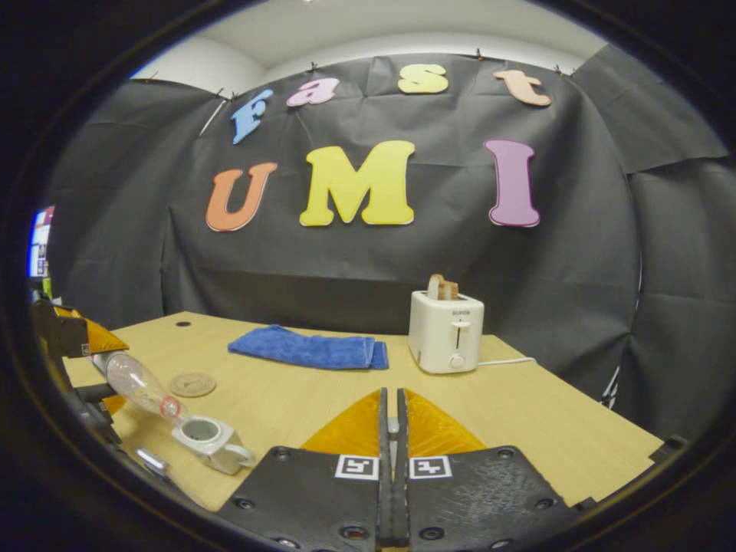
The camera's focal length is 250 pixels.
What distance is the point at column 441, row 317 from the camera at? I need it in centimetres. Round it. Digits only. 45
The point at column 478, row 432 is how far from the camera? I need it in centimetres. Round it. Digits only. 25
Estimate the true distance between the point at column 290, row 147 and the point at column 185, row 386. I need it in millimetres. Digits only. 875
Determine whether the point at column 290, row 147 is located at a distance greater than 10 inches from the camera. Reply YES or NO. YES
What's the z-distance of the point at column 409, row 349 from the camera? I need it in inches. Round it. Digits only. 24
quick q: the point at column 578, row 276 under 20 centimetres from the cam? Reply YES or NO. NO
